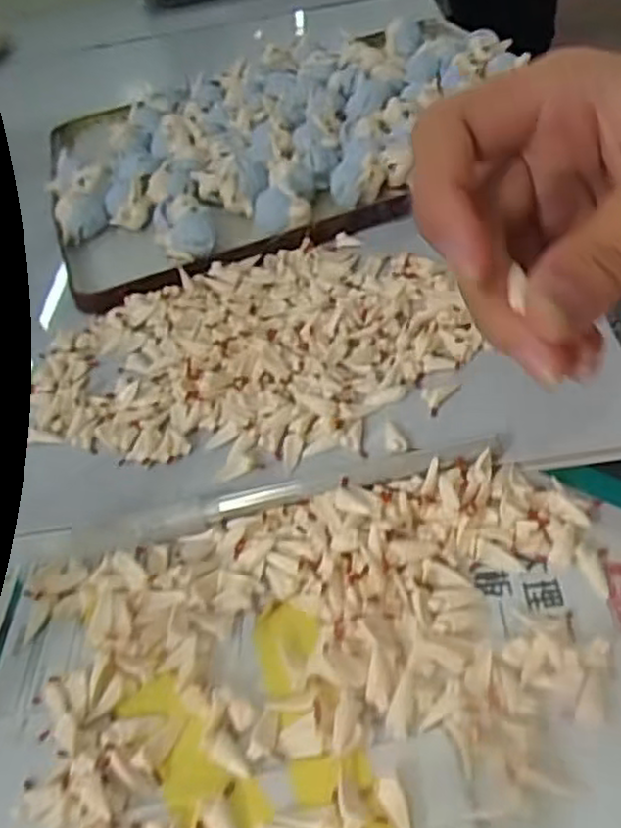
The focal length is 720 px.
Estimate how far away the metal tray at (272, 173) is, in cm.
43.2
